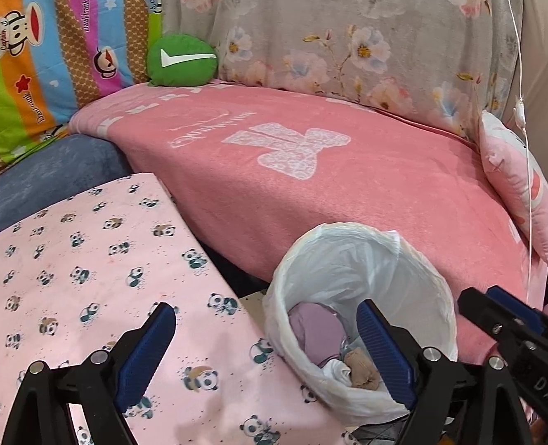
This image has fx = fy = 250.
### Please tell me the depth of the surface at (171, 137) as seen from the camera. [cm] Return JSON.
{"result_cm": 52.6}

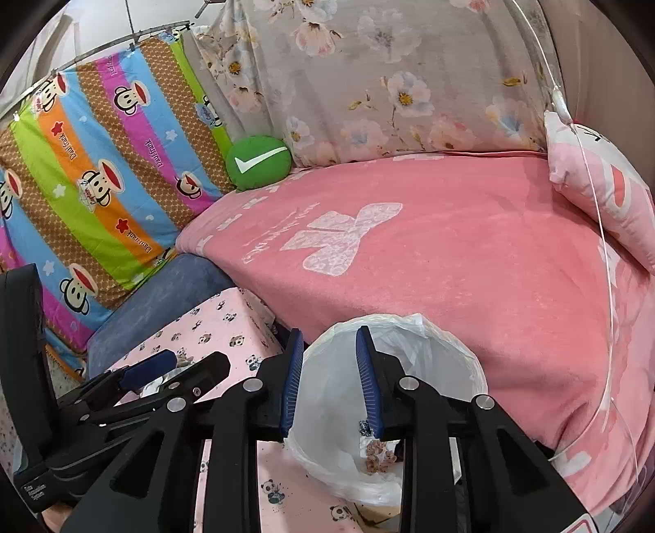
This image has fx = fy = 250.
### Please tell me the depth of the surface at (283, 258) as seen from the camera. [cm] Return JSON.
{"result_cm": 55.3}

